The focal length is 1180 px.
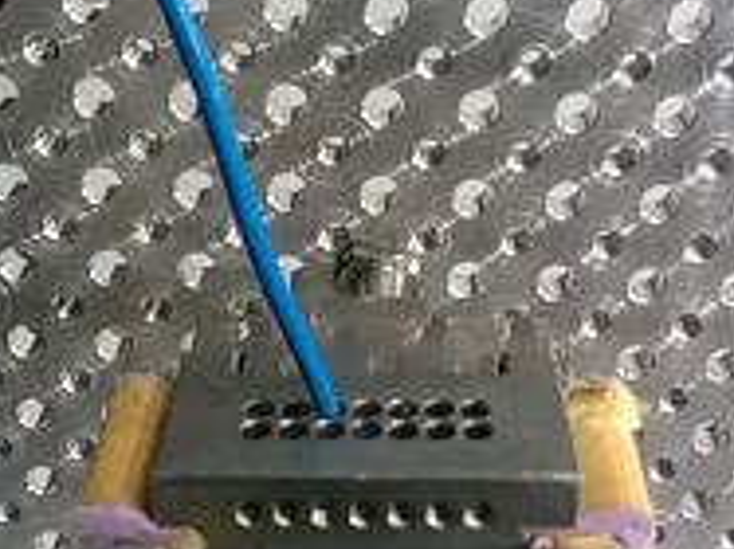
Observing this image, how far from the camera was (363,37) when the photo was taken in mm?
234

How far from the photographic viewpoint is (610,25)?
232 mm

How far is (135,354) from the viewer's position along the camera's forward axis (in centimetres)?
27.0

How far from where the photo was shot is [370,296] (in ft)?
0.844

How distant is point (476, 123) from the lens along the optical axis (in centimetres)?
24.4

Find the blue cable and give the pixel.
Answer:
[194, 68]

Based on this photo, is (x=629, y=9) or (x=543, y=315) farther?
(x=543, y=315)

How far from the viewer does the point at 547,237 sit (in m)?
0.256

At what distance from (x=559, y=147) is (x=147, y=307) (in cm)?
9.8

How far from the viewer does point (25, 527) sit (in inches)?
11.57

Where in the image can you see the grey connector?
(370, 456)

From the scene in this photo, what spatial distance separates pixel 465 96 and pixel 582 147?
27mm

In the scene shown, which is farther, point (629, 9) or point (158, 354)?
point (158, 354)

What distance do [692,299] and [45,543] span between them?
16.9 centimetres

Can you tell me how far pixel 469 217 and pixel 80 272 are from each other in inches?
3.41

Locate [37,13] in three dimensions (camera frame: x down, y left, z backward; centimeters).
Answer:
(-5.2, 6.5, -23.2)

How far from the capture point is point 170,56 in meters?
0.236

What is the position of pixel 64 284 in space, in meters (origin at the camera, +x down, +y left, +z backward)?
(0.002, 0.067, -0.263)

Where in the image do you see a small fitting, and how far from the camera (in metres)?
[374, 272], 0.255 metres
